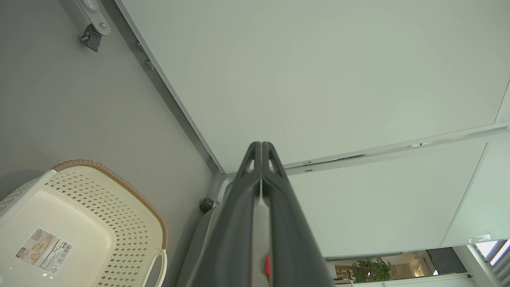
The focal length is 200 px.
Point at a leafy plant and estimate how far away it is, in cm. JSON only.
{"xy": [366, 270], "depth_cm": 417.1}
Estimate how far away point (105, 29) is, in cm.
50.0
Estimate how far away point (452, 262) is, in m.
3.16
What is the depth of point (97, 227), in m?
0.44
